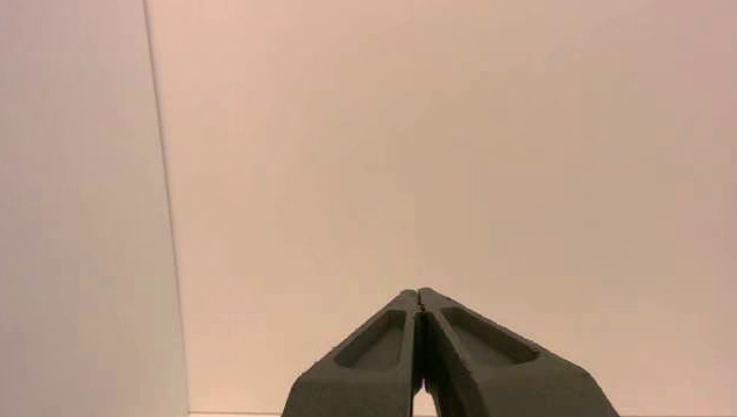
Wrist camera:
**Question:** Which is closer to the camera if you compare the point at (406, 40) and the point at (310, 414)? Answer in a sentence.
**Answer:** Comparing how far the point at (406, 40) and the point at (310, 414) are from the camera, the nearer is the point at (310, 414).

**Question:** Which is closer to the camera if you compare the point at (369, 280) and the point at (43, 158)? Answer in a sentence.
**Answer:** Comparing how far the point at (369, 280) and the point at (43, 158) are from the camera, the nearer is the point at (43, 158).

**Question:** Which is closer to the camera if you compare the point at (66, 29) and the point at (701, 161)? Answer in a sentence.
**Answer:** Comparing how far the point at (66, 29) and the point at (701, 161) are from the camera, the nearer is the point at (66, 29).

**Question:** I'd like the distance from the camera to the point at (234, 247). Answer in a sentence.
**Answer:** Relative to the camera, the point at (234, 247) sits at a depth of 62.3 cm.

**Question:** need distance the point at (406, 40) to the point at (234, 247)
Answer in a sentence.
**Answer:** The distance from the point at (406, 40) to the point at (234, 247) is 31.7 cm.

